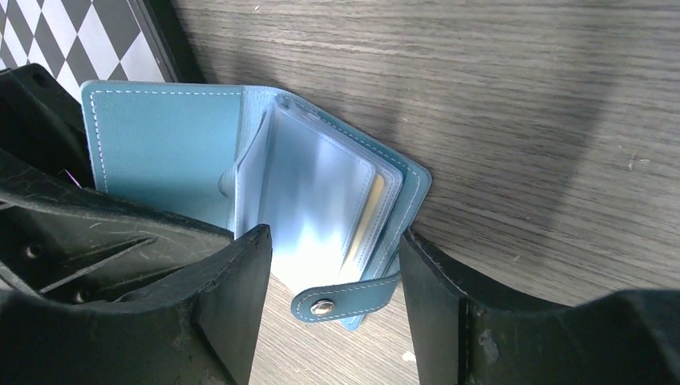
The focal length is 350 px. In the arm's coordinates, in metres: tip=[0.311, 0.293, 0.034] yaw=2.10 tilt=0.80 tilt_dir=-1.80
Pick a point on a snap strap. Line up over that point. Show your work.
Snap strap: pixel (346, 298)
Where the gripper would land: (337, 231)
Offset right in the image: about 0.015 m
Offset up in the image: about -0.019 m
Image right, in the arm's axes = (cos(yaw), sin(yaw)) = (cos(2.10), sin(2.10)) = (-0.505, 0.863)
Image up, in the arm's axes = (-sin(yaw), cos(yaw)) = (-0.863, -0.505)
Move = offset right * image right + offset up * image up = 0.015 * (-0.505, 0.863) + (-0.019) * (-0.863, -0.505) = (0.009, 0.023) m
Goal = tip + move = (0.311, 0.293) + (0.009, 0.023) = (0.320, 0.316) m
Distance to move = sqrt(0.009^2 + 0.023^2) = 0.025 m
Lined up before the move (within 0.02 m)? 0.025 >= 0.02, so no
